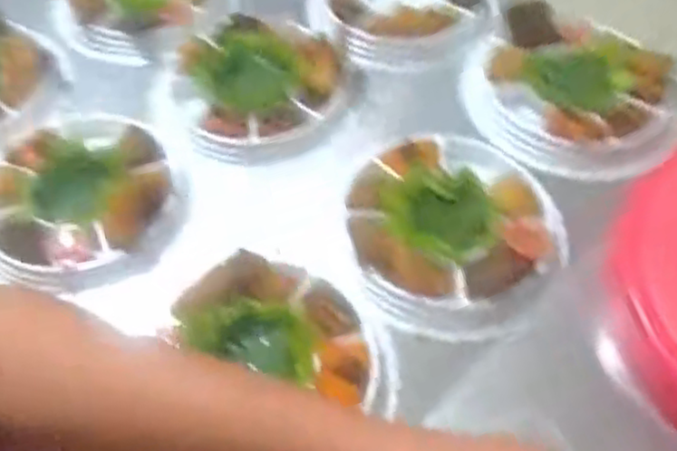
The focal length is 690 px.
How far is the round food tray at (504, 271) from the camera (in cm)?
64.6
